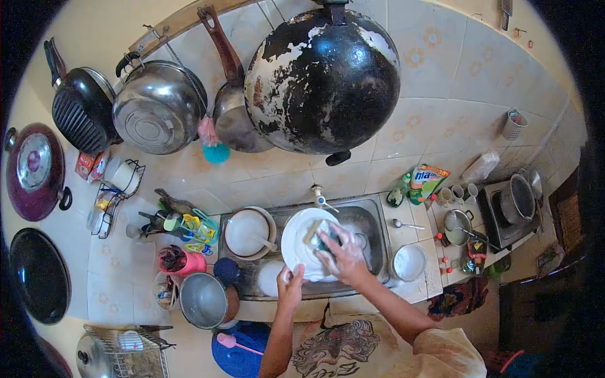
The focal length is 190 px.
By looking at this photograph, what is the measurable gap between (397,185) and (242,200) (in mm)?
649

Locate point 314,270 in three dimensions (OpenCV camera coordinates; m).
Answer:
(0.044, 0.208, 0.474)

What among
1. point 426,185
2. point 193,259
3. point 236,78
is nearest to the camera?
point 236,78

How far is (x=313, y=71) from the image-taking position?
0.215 m

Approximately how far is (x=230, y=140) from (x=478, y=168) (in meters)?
1.055

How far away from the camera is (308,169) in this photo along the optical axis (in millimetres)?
620

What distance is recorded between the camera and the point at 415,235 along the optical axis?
68.6 centimetres

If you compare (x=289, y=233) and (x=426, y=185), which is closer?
(x=289, y=233)

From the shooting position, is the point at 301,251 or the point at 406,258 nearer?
the point at 301,251

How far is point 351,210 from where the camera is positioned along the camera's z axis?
86.3cm

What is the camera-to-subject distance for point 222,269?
0.660 metres

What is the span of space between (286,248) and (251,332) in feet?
2.691

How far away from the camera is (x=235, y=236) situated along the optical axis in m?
0.750

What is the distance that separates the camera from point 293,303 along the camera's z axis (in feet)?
1.424

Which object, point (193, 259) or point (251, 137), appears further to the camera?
point (193, 259)

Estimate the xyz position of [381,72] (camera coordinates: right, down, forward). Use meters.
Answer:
(0.122, -0.171, 0.224)

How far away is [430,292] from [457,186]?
1.917 ft

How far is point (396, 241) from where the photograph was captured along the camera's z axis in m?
0.698

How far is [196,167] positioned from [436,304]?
186.5 cm

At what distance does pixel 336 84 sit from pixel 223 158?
0.333 m

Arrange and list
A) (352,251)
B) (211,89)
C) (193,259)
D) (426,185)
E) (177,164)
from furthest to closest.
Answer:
(193,259)
(426,185)
(177,164)
(352,251)
(211,89)

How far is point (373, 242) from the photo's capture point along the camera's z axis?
0.877 metres

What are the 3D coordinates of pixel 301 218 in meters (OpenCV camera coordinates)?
(0.011, 0.073, 0.504)
